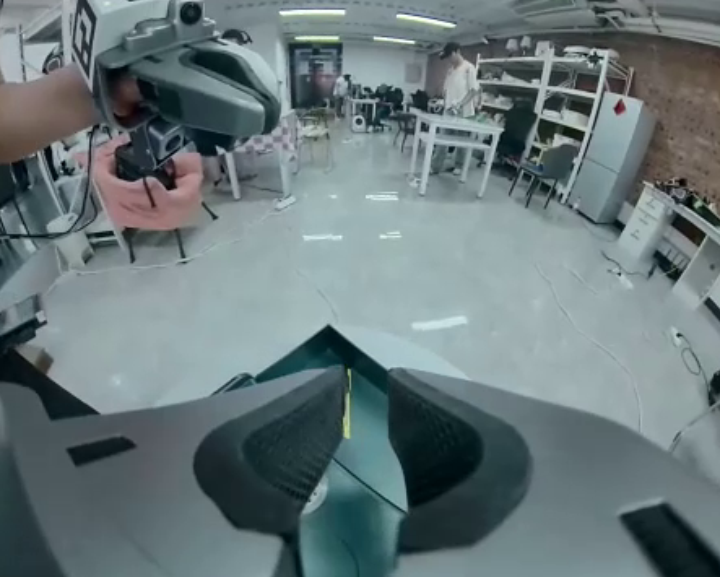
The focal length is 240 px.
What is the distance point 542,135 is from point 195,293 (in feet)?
20.513

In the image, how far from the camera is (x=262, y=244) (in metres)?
2.259

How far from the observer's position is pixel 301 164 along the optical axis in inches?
158.89

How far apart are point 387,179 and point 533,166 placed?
7.679 ft

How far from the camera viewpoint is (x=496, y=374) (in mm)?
1391

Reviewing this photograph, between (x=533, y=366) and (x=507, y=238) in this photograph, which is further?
(x=507, y=238)

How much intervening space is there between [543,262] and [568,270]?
0.963 ft

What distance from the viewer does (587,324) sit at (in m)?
1.596

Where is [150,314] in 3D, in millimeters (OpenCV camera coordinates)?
(-1599, 257, 1568)

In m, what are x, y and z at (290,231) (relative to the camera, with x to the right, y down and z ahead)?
(-0.735, -0.580, 2.443)

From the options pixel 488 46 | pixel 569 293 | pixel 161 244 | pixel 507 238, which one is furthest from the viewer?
pixel 488 46

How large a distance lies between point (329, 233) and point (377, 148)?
3862 millimetres

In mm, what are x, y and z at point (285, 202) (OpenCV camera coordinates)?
(-944, -1054, 2839)

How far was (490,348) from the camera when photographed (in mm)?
1523

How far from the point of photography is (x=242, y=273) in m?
1.959

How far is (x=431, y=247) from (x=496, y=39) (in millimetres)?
6792

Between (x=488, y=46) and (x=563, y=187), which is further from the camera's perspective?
(x=488, y=46)

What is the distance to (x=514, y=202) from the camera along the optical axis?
329.6 centimetres

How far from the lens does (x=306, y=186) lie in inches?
131.33

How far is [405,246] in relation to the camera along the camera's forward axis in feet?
7.673

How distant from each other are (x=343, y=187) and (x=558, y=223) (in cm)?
323.8

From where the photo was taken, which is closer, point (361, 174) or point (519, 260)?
point (519, 260)

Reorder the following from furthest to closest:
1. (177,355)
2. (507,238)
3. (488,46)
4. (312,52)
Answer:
(312,52) → (488,46) → (507,238) → (177,355)
